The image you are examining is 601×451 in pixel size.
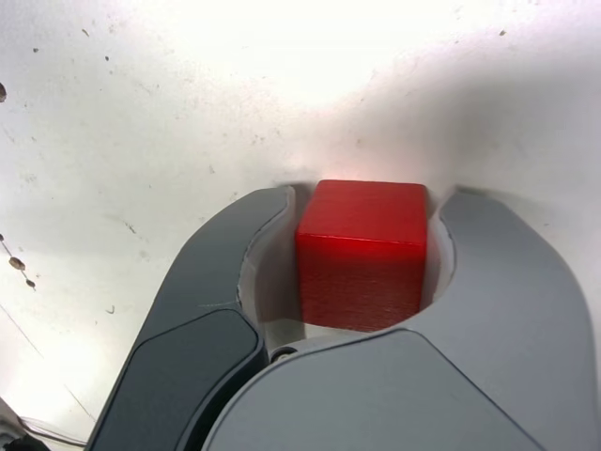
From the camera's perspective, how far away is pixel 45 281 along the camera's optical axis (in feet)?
0.774

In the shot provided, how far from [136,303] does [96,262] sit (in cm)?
3.4

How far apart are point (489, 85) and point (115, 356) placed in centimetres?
28.0

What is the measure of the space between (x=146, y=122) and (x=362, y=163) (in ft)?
0.299

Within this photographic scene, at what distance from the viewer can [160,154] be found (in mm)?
161

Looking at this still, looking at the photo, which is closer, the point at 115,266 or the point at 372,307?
the point at 372,307

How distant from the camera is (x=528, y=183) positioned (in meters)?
0.127

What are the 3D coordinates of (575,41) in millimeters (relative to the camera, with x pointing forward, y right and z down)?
(104, 79, -53)

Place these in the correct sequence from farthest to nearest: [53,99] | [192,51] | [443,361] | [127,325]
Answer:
[127,325], [53,99], [192,51], [443,361]

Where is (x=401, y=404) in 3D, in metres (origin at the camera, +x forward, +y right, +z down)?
(0.053, 0.015, 0.026)

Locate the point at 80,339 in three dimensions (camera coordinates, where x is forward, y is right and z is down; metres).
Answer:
(0.263, -0.158, 0.082)

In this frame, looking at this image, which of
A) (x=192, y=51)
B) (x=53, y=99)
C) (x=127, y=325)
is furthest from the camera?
(x=127, y=325)

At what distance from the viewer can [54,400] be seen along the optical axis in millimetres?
335

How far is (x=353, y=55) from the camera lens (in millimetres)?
120

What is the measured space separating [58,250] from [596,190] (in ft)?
0.856

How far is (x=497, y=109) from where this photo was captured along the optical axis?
11.8 centimetres

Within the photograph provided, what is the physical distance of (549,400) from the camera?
52mm

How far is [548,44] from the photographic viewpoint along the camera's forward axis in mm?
106

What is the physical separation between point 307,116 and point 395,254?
61mm

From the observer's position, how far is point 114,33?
0.449 ft

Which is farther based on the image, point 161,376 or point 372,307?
point 372,307

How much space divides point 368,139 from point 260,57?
1.89 inches
